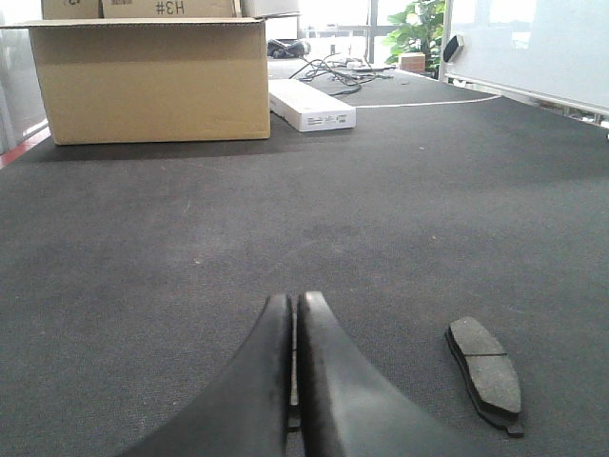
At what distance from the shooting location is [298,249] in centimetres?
54.8

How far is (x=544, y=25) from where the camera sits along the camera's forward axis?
4.353ft

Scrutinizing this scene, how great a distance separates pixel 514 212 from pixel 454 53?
1.38 metres

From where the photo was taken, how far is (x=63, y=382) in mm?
356

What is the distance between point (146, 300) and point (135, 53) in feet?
2.16

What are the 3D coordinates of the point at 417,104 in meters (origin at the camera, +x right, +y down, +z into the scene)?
(0.380, -0.321, 1.446)

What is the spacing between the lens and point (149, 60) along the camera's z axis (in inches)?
37.65

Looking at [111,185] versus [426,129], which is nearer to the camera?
[111,185]

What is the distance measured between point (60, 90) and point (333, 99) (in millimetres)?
642

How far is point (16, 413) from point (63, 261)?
0.23 metres

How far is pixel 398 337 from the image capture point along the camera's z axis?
0.40 meters

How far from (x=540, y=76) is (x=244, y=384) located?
152.0cm

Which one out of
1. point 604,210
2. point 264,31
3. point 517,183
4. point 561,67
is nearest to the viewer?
point 604,210

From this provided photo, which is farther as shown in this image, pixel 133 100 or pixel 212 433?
pixel 133 100

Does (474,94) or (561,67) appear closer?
(561,67)

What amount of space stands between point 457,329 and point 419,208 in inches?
11.53

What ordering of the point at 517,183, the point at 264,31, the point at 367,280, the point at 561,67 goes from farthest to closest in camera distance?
the point at 561,67 → the point at 264,31 → the point at 517,183 → the point at 367,280

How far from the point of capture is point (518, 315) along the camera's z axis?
424mm

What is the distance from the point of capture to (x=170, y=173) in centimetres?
83.2

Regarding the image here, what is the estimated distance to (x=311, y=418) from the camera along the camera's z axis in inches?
3.08

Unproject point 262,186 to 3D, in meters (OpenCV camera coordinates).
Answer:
(-0.051, -0.037, 0.761)

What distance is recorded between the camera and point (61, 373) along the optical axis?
1.193 feet

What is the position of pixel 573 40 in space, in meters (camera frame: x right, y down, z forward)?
(0.725, -0.437, 1.226)
